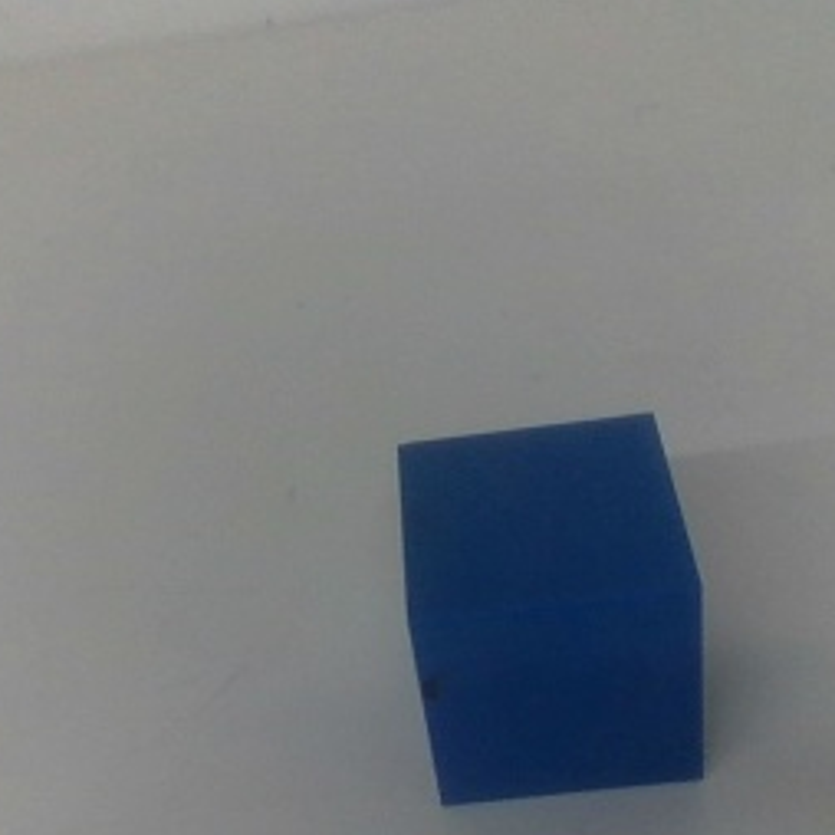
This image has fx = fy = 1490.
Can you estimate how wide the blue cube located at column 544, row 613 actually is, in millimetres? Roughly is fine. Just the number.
46

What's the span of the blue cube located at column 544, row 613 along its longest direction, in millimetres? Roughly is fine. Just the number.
65

